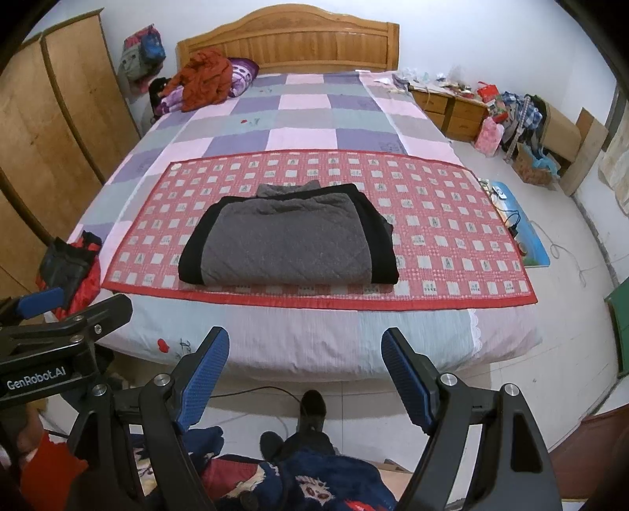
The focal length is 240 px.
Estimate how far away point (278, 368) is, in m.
0.480
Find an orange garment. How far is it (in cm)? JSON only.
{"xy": [206, 77], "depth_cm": 131.6}
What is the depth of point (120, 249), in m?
0.714
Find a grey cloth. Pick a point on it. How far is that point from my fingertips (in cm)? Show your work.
Where the fingertips would meet: at (309, 333), depth: about 12.9 cm
Grey cloth: at (302, 242), depth: about 59.8 cm
Forward = object depth - fingertip depth = 59.8 - 12.9 = 46.9 cm
Right of the fingertips: about -1.3 cm
Down from the fingertips: about -9.8 cm
Straight-line distance = sqrt(forward^2 + right^2 + down^2) = sqrt(46.9^2 + (-1.3)^2 + (-9.8)^2) = 47.9 cm
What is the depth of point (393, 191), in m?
0.800
